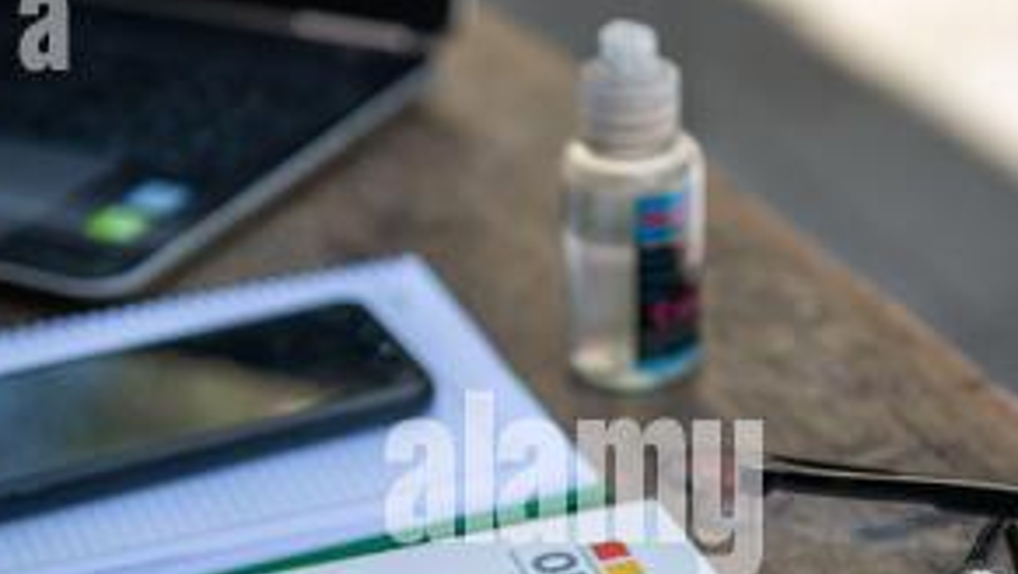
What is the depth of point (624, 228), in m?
0.744
